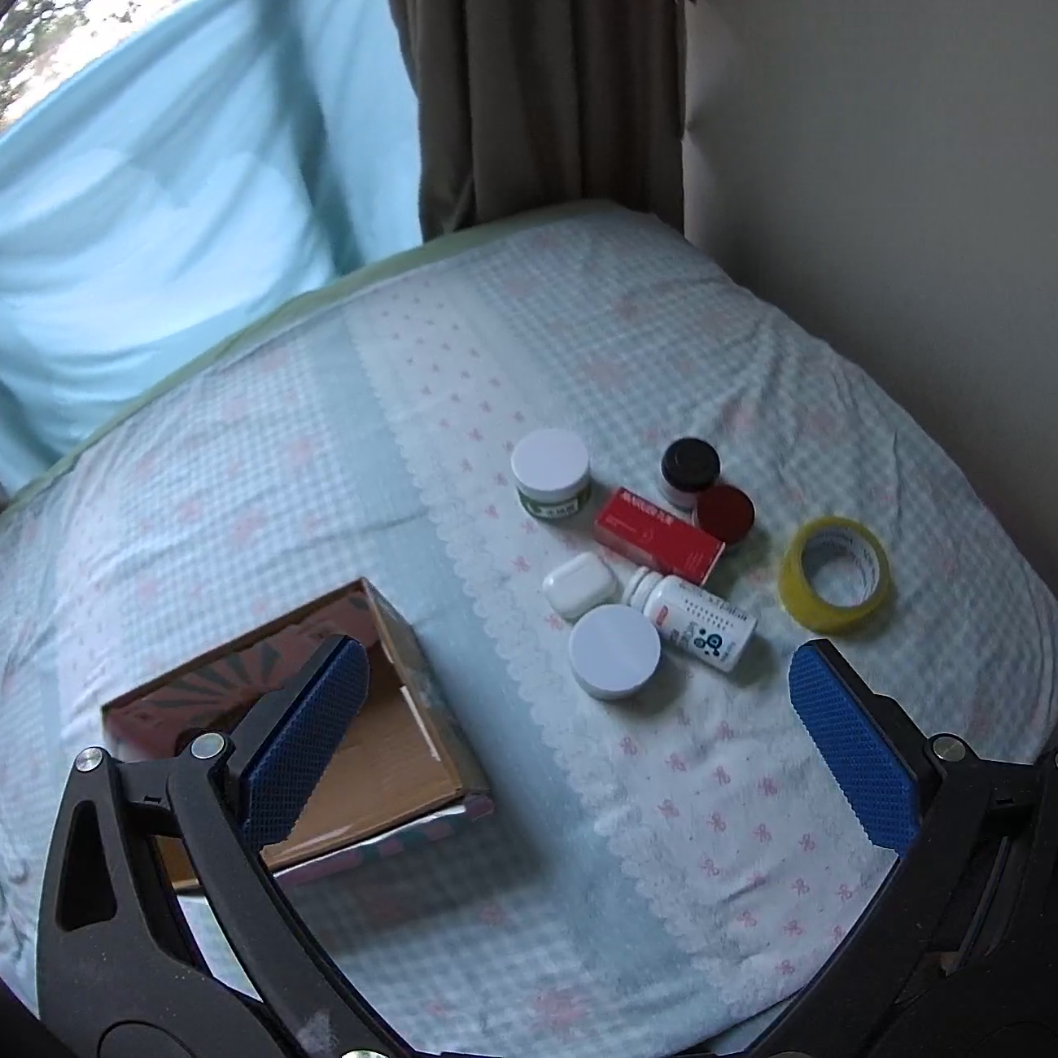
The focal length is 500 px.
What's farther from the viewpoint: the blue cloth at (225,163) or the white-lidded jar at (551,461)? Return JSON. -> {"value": "blue cloth"}
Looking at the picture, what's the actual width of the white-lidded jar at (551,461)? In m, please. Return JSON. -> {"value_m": 0.06}
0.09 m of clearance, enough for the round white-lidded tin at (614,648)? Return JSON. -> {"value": true}
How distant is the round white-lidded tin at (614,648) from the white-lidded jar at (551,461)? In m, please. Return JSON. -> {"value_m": 0.17}
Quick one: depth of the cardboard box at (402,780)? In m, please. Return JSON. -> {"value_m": 0.34}
